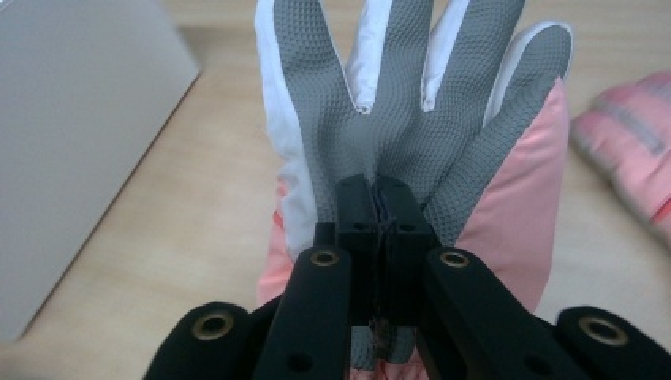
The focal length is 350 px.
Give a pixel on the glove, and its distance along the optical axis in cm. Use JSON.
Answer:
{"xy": [412, 119], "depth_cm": 12.3}

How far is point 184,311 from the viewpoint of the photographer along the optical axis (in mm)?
233

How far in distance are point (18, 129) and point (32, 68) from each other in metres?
0.04

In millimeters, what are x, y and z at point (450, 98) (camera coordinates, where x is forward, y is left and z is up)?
(129, -43, 34)

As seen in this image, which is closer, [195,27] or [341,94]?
[341,94]

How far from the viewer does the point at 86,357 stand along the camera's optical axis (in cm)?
22.8

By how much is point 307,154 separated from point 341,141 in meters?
0.01

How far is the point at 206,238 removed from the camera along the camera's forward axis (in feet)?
0.85

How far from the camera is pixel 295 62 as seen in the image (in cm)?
11.2

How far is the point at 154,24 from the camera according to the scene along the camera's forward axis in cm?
29.6

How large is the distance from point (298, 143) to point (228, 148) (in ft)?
0.68

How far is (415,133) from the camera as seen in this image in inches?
4.99

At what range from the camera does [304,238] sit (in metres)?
0.12

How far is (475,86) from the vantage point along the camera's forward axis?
129 millimetres

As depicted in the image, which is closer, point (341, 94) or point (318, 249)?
point (318, 249)

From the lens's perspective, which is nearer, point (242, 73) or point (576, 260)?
point (576, 260)

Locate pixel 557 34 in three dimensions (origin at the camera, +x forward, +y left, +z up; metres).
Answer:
(0.128, -0.083, 0.058)

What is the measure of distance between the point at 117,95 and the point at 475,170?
28.6 cm
